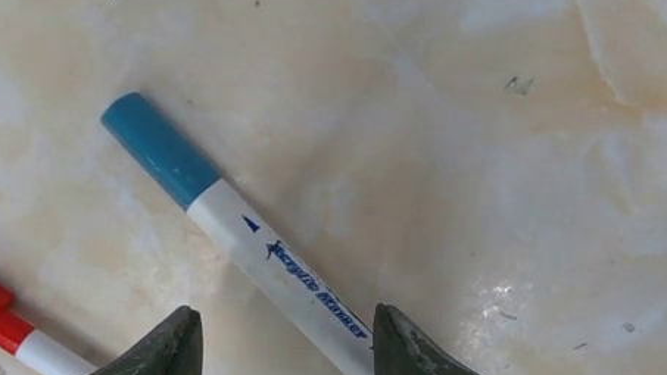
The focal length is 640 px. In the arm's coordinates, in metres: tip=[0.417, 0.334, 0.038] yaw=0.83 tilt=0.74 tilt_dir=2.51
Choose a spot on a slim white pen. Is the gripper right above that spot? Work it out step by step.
Slim white pen: pixel (173, 161)
Spot straight below the gripper: (294, 305)
Offset right in the picture ≈ -0.029 m
Offset up in the picture ≈ 0.037 m
Picture right, in the arm's axes = (cos(yaw), sin(yaw)) = (cos(0.83), sin(0.83)) = (0.675, 0.738)
Picture up, in the arm's axes = (-sin(yaw), cos(yaw)) = (-0.738, 0.675)
Move = offset right · picture right + offset up · picture up = -0.029 · (0.675, 0.738) + 0.037 · (-0.738, 0.675) = (-0.047, 0.004) m
Goal = tip + move = (0.417, 0.334) + (-0.047, 0.004) = (0.370, 0.338) m
Length of the move = √((-0.047)² + 0.004²) = 0.047 m
Lined up (within 0.02 m)? 0.047 ≥ 0.02, so no
